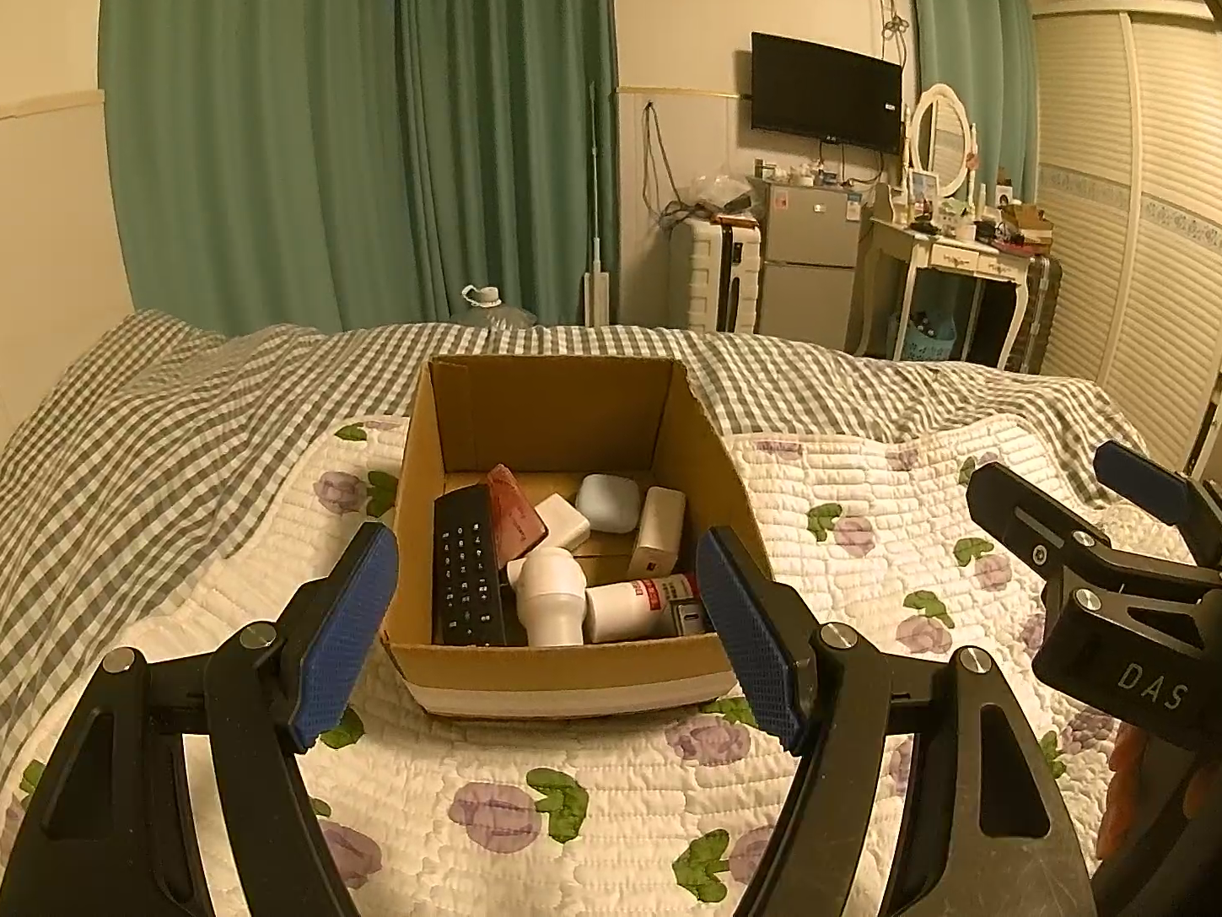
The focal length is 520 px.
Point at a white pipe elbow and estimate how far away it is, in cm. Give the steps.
Position in the image: (548, 593)
Edges: (516, 598), (585, 593)
Size in pixels = √((585 - 516)² + (598 - 593)²) = 69 px
Actual size ≈ 4.0 cm
Distance = focal length × actual size / size in pixels = 520 × 4.0 / 69 = 30.1 cm
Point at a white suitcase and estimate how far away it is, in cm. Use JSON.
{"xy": [717, 277], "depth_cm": 175.9}
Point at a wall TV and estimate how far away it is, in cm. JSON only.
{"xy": [826, 91], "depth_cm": 165.8}
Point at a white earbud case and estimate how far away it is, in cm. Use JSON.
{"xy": [609, 502], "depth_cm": 37.2}
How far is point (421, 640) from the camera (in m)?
0.264
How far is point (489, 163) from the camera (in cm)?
209.6
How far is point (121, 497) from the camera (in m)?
0.294
